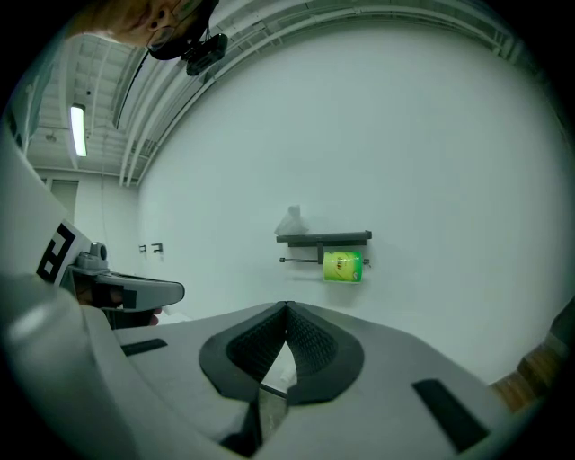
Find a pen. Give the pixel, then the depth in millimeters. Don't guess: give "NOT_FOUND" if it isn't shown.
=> NOT_FOUND
At which pixel can you see the shelf, and how far away, in millimeters? Don't guess: give "NOT_FOUND" if it isn't shown.
=> (323, 238), 383 mm
The point at (161, 238) closer than the point at (358, 234)? Write 1 for yes and 0 for no.
=> 0
Give a pixel on a green roll, and its distance along the optical axis in millimeters. Don't guess: give "NOT_FOUND" if it isn't shown.
=> (341, 267), 346 mm
